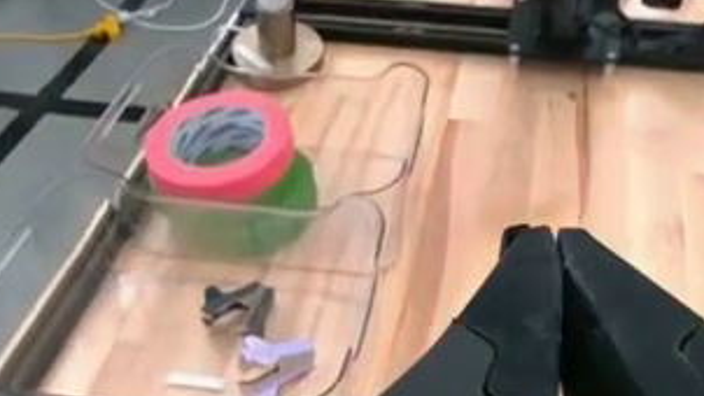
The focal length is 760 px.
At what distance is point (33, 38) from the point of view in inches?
98.30

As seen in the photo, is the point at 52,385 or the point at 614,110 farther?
the point at 614,110

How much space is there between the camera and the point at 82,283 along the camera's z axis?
0.651 m

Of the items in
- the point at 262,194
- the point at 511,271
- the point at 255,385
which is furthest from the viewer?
the point at 262,194

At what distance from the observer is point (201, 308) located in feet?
2.081

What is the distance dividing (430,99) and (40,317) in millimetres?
406

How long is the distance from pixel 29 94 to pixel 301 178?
6.072ft

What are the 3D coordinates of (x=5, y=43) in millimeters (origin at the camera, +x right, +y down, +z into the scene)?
(-1038, -482, 2496)

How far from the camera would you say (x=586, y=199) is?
671 mm

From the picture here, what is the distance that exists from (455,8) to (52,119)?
62.00 inches

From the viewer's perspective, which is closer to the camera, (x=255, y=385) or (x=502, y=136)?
(x=255, y=385)

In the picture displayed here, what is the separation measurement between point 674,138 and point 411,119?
268mm

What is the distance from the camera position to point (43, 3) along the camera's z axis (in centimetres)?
265.0

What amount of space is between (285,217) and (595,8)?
31.6 centimetres

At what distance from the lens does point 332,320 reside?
61.2 centimetres

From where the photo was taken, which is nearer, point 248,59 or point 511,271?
point 511,271

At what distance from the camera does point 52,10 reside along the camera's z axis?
2.624m

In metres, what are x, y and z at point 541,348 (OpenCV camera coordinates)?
(0.018, 0.014, 0.069)

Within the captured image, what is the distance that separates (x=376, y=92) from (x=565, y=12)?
0.281 m

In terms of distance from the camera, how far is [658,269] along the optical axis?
1.991 ft

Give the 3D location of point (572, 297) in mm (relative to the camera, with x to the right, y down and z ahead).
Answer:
(25, 11, 82)

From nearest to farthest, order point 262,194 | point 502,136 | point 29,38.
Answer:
point 262,194 < point 502,136 < point 29,38

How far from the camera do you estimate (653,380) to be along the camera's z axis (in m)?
0.062
